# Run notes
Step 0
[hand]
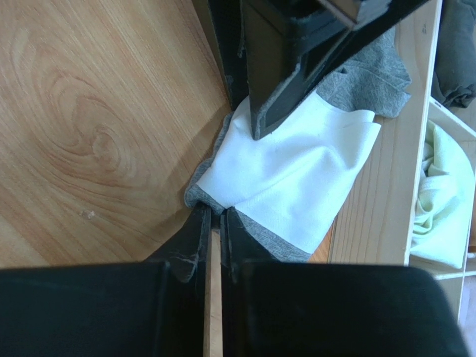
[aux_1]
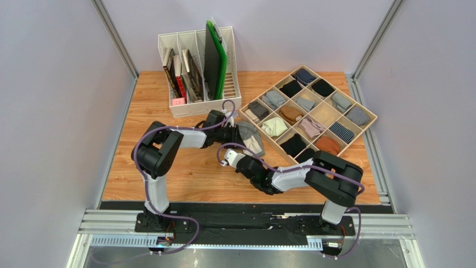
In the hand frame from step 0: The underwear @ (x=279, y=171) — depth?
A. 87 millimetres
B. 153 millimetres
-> B.
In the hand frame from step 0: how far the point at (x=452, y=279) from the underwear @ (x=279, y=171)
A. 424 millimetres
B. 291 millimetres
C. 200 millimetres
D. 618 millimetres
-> C.
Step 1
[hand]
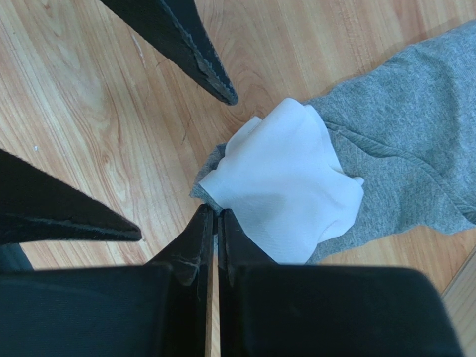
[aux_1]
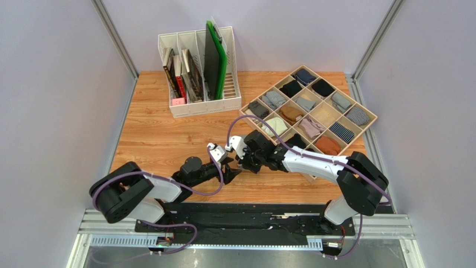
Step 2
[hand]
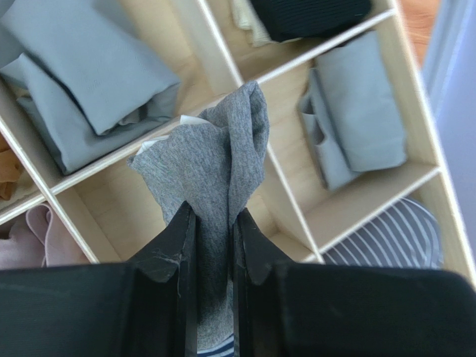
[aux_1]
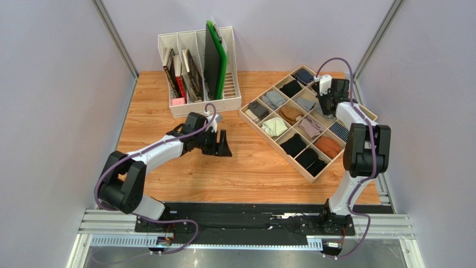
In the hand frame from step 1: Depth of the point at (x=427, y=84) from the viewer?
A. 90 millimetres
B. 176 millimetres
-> B.
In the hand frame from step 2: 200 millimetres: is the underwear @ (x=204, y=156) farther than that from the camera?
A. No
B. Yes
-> A.
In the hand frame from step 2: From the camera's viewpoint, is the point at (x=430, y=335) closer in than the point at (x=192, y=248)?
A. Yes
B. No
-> A.
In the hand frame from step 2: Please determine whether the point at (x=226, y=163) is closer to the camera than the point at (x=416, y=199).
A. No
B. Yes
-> B.
